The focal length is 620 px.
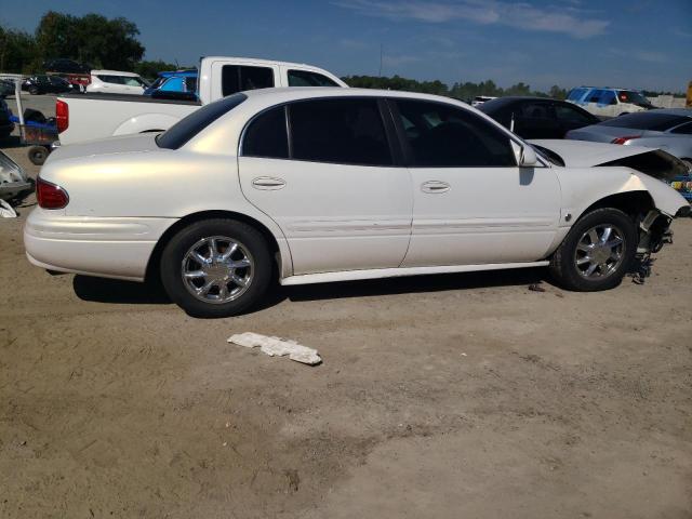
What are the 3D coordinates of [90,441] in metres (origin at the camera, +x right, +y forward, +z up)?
(-1.24, 2.98, -0.88)

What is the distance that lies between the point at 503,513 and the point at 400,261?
238 centimetres

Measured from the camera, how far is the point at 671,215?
215 inches

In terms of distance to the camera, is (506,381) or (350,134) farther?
(350,134)

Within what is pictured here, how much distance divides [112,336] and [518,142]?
3352 mm

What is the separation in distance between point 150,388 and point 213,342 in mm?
690

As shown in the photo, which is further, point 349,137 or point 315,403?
point 349,137

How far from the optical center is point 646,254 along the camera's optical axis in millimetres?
5934

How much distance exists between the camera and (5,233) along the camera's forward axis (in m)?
6.33

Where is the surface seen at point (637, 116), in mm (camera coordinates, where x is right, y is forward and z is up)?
(5076, 10750, 2495)

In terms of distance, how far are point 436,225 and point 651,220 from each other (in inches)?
88.4

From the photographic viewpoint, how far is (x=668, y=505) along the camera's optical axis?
9.11ft

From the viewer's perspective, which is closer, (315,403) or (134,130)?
(315,403)

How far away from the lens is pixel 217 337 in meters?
4.20

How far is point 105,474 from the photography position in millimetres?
2750

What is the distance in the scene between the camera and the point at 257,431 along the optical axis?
10.3 feet

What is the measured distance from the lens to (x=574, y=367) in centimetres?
404

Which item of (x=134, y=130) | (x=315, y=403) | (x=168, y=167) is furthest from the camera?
(x=134, y=130)

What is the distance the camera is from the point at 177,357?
153 inches

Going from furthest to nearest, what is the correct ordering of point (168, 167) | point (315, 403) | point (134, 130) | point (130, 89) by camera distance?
point (130, 89)
point (134, 130)
point (168, 167)
point (315, 403)

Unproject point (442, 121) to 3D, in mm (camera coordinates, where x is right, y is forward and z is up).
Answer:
(767, 4895, 1093)

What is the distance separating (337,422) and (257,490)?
662mm

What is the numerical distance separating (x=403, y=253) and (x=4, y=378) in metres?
2.77
